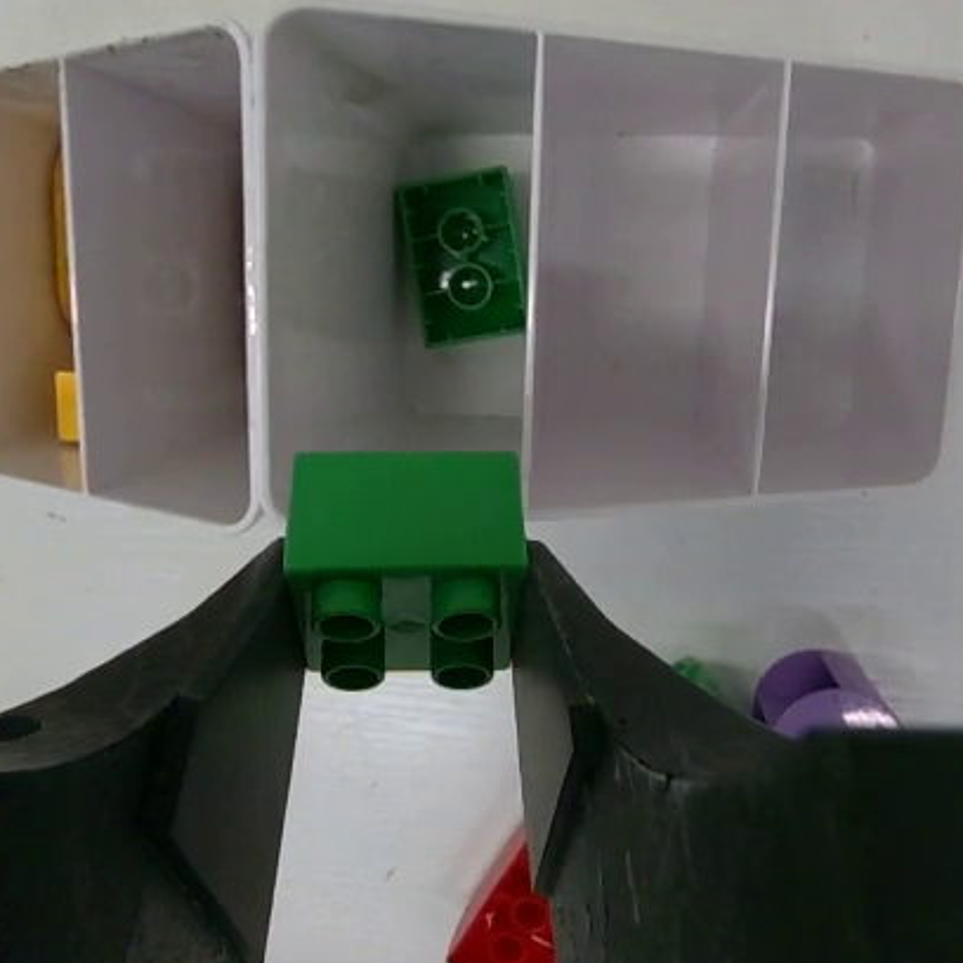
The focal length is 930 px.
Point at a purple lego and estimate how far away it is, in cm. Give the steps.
Pixel: (810, 688)
Endpoints: (757, 698), (872, 687)
Size in the image = √((872 - 757)² + (698 - 687)²) = 116 px
Physical size ≈ 3.4 cm
Distance = focal length · physical size / size in the image = 930 · 3.4 / 116 = 27.3 cm
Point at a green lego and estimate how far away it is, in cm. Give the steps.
Pixel: (407, 555)
Endpoints: (286, 572), (525, 572)
Size in the image = 525 - 286 = 239 px
Physical size ≈ 3.2 cm
Distance = focal length · physical size / size in the image = 930 · 3.2 / 239 = 12.5 cm
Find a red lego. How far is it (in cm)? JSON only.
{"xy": [501, 947], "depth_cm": 31.1}
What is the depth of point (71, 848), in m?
0.055
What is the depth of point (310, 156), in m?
0.176
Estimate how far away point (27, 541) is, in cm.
33.5
